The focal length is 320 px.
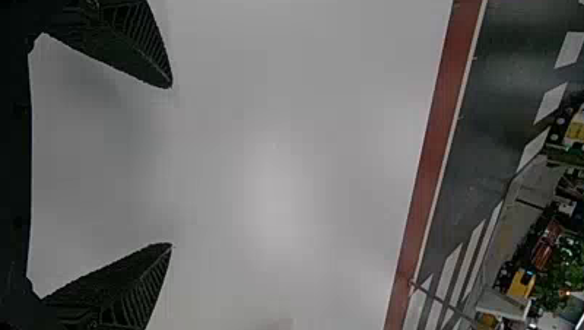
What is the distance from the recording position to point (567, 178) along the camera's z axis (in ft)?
29.422

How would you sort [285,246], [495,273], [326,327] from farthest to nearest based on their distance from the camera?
[495,273] > [326,327] > [285,246]

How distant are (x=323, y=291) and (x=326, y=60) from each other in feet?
1.018

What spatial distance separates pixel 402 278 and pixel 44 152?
3456mm

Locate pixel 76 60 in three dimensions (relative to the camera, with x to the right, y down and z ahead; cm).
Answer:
(-11.4, -5.5, 16.8)

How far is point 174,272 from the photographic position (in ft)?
0.838

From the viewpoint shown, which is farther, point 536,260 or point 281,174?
point 536,260

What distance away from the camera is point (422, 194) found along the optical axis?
2.836 metres

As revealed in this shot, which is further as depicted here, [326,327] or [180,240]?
[326,327]

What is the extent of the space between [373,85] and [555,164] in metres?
9.360

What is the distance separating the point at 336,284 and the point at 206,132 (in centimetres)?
32.4

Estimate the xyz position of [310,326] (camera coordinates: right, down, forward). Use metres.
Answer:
(0.026, 0.230, 0.448)

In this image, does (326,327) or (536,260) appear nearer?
(326,327)

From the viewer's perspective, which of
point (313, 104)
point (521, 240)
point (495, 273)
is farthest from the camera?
point (521, 240)

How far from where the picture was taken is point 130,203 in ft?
0.700

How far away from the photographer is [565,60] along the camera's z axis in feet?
17.465

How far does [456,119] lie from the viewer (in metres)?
2.753

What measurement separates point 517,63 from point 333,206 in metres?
4.171

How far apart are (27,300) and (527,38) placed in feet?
14.928

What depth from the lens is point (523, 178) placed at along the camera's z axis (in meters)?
5.966

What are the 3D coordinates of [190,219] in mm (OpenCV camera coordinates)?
(-80, 43, 250)

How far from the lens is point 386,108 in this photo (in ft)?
1.287

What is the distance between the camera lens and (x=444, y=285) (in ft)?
14.308
